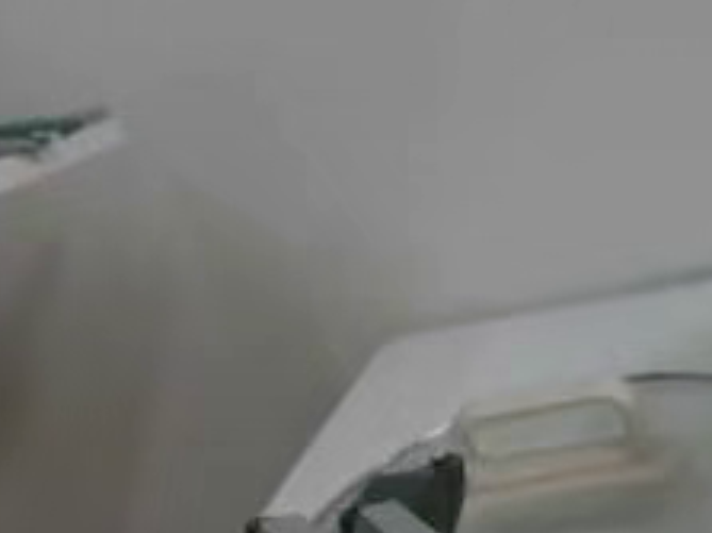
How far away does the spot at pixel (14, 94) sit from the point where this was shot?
857 mm
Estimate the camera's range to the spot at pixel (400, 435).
639 mm
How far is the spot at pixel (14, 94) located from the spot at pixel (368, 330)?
314 mm
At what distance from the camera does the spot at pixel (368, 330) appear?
827 mm
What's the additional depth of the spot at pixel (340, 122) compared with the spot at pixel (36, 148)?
157 mm
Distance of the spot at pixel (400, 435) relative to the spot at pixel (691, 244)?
255 mm
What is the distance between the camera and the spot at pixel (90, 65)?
829 mm
